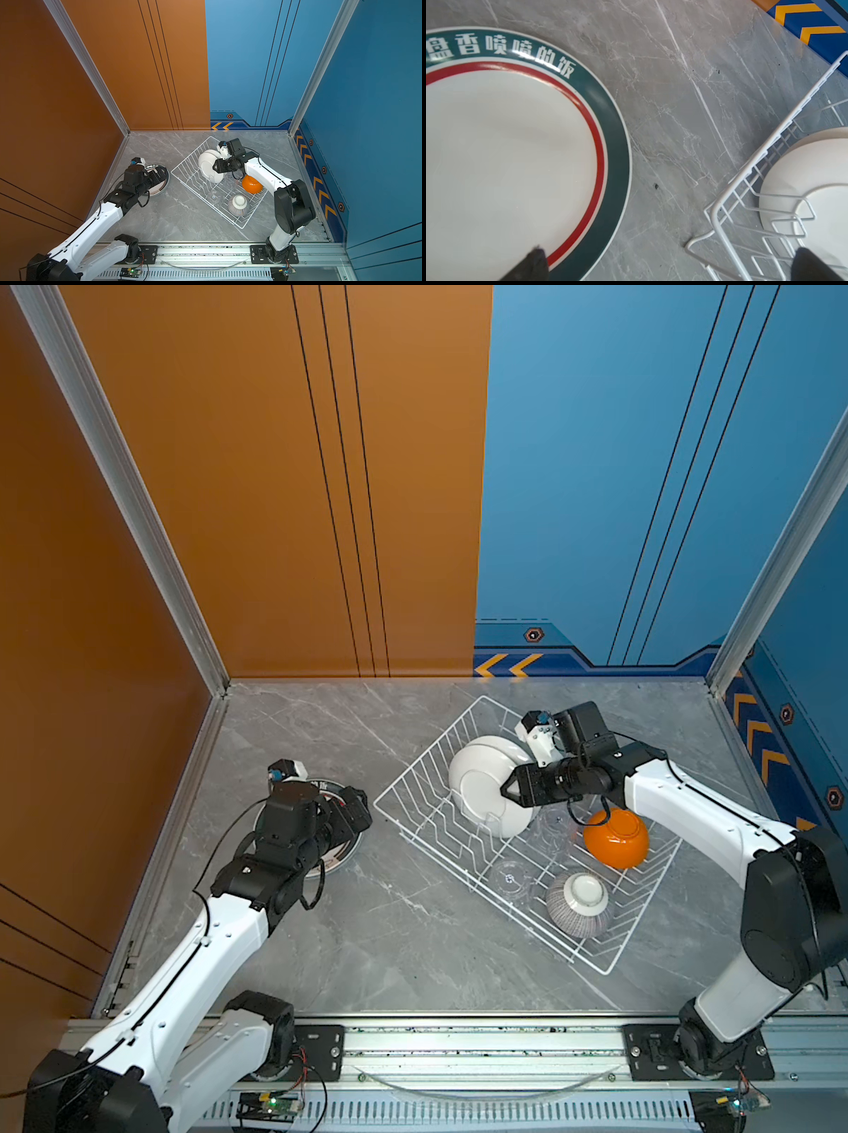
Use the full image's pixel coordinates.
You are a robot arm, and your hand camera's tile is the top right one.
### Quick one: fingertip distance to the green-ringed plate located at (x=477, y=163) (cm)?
Something like 16.7 cm.

